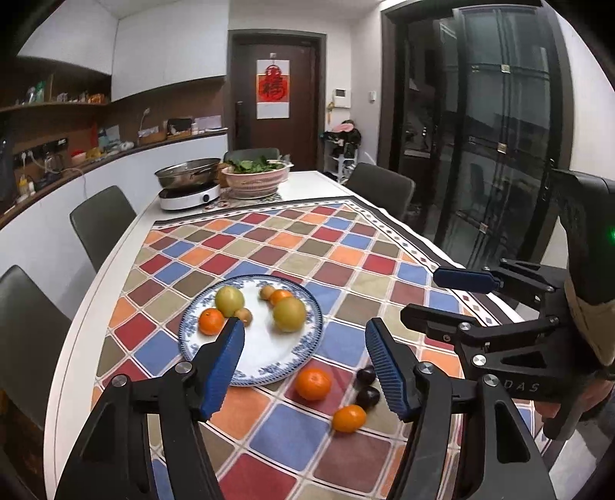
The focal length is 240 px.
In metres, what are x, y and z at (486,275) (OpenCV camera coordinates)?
(0.137, 0.010, 0.141)

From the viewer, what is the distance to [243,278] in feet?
1.371

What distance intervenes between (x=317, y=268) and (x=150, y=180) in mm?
1852

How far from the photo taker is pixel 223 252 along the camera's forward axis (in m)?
0.519

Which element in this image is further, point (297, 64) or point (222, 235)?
point (297, 64)

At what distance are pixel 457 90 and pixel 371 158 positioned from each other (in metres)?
1.062

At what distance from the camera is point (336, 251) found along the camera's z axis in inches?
20.63

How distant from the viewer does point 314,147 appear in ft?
7.597

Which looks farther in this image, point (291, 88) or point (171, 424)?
point (291, 88)

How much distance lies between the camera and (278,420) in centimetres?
22.2

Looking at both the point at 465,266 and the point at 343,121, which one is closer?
the point at 465,266

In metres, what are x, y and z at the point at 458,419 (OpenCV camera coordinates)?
(0.191, 0.196, 0.198)

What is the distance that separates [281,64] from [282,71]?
0.293ft

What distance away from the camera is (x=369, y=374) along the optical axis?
25.1 cm

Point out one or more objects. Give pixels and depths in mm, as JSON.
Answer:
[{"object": "steel pan", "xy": [190, 185], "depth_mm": 721}, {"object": "blue-and-white plate", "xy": [265, 358], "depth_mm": 291}]

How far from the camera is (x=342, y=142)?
77.30 inches

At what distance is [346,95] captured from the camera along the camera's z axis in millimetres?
1956

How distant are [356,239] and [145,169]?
1862 millimetres
